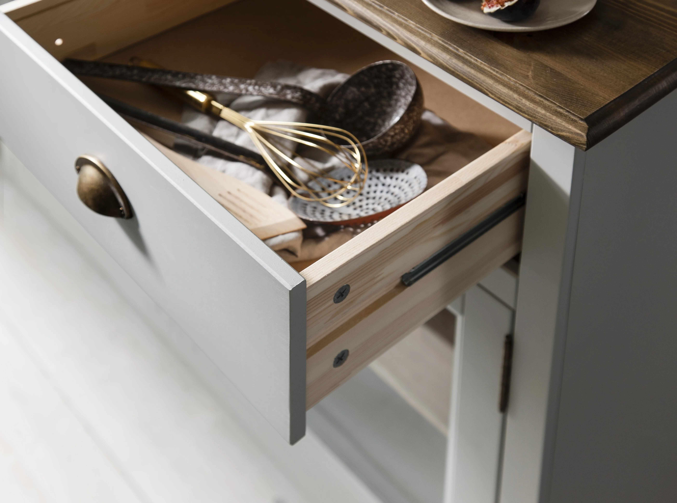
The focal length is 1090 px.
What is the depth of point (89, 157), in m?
0.737
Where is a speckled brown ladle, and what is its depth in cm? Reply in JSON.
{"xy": [345, 108], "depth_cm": 87.1}
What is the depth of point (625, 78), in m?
0.673
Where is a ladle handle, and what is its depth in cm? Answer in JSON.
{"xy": [199, 81], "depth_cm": 85.9}
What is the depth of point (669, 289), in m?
0.838
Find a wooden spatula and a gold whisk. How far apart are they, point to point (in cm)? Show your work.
Wooden spatula: pixel (238, 198), depth ≈ 78.2 cm
Gold whisk: pixel (286, 161), depth ≈ 83.8 cm
Gap in the image plane ≈ 4.5 cm
Depth gap = 83.8 - 78.2 = 5.6 cm
Distance = √(gap in the image plane² + depth gap²) = √(4.5² + 5.6²) = 7.2 cm
